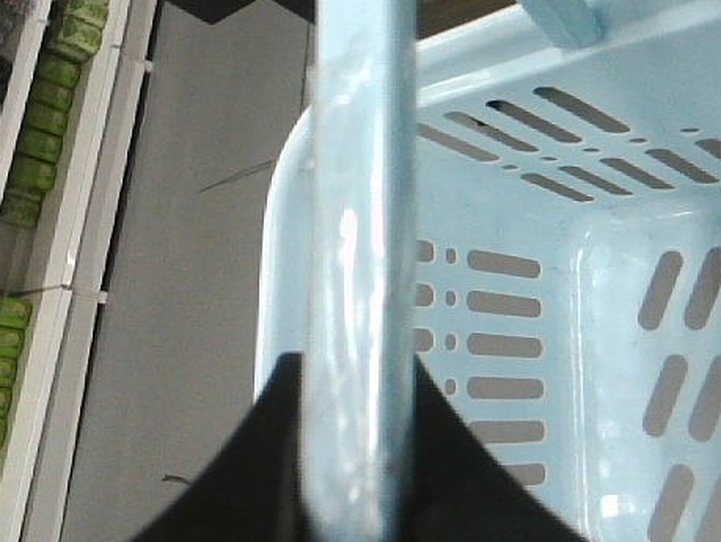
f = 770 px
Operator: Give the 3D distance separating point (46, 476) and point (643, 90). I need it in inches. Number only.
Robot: 101.7
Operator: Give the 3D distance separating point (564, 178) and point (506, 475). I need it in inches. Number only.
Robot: 8.9
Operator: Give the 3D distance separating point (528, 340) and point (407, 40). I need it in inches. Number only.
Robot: 9.7
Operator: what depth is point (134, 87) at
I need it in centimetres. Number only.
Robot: 282.2
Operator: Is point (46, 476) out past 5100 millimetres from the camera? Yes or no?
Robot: no
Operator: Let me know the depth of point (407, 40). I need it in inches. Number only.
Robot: 3.9
